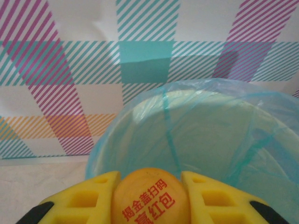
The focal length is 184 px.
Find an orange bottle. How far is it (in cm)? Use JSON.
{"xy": [149, 186], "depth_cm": 7.2}
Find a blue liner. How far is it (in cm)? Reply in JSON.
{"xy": [224, 135], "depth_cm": 28.8}
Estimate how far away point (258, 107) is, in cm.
25.0
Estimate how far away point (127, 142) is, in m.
0.271
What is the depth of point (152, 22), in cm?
26.7
